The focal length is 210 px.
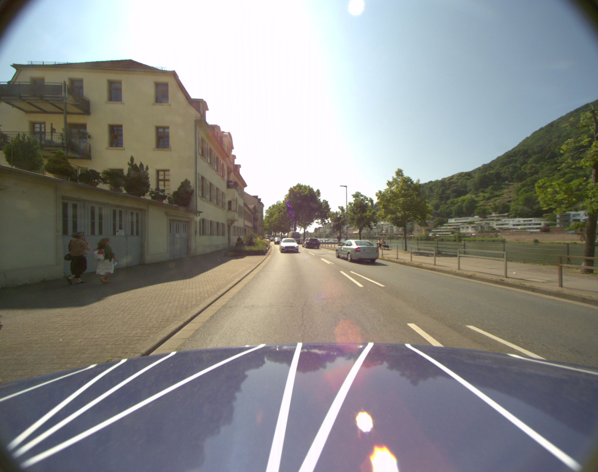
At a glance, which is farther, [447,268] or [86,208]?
[447,268]

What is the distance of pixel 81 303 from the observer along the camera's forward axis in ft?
18.1

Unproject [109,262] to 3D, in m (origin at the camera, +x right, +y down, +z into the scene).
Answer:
(-6.40, 0.80, 7.06)

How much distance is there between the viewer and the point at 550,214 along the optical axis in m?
9.03

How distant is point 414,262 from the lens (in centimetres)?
1429

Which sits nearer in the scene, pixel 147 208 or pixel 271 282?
pixel 271 282

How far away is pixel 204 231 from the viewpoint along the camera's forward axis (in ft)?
63.2

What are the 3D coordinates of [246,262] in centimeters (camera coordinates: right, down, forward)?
(-342, 155, 1328)

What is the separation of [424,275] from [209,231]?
58.9 feet

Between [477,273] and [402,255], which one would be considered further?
[402,255]

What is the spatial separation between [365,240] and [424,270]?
73.0 ft

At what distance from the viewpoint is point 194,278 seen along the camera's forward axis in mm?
8520

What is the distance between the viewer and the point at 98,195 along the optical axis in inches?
354

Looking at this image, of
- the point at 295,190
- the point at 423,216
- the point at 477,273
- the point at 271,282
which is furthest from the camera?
the point at 295,190

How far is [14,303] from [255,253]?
1269cm

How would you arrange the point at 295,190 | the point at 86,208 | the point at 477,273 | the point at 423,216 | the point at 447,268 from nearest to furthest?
the point at 86,208 < the point at 477,273 < the point at 447,268 < the point at 423,216 < the point at 295,190

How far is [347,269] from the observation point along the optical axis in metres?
11.8

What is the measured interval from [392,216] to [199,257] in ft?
56.2

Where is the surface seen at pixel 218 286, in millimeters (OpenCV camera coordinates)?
(-2745, 1617, 7042)

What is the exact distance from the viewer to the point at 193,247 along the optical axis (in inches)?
656

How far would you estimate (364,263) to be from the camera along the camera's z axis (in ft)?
40.3

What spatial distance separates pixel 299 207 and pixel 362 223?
2165 cm

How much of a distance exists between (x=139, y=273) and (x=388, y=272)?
12.2 meters
